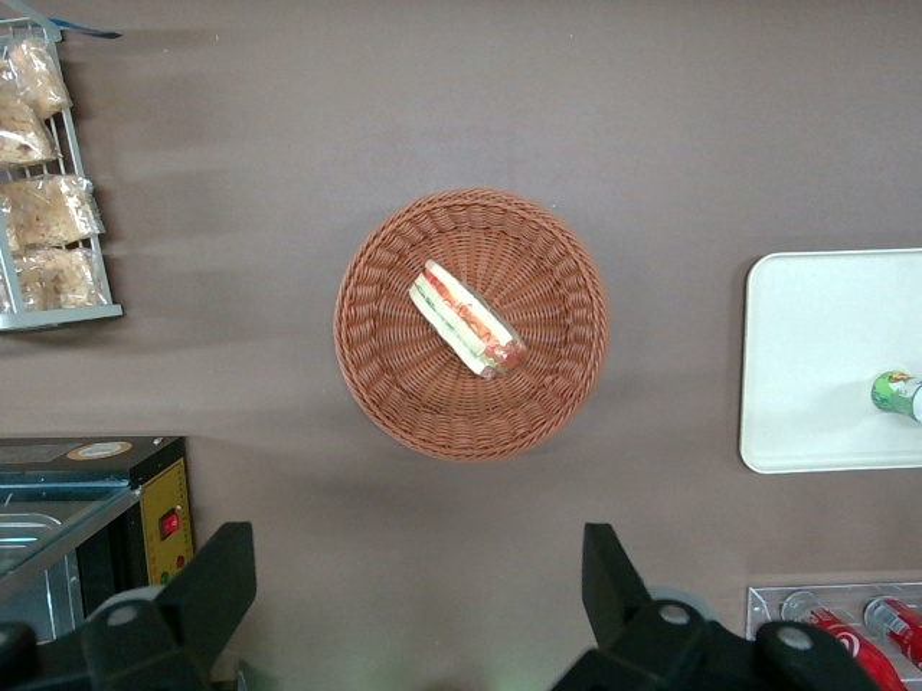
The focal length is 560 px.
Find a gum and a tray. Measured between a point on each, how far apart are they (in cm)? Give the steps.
Gum: at (896, 393), depth ~ 61.0 cm
Tray: at (821, 362), depth ~ 63.3 cm
Difference in the image plane ~ 7.6 cm
Depth difference = 63.3 - 61.0 = 2.3 cm
Straight-line distance = sqrt(difference in the image plane**2 + depth difference**2) = sqrt(7.6**2 + 2.3**2) = 7.9 cm
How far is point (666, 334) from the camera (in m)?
0.630
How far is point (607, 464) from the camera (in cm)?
65.2
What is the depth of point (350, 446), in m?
0.645
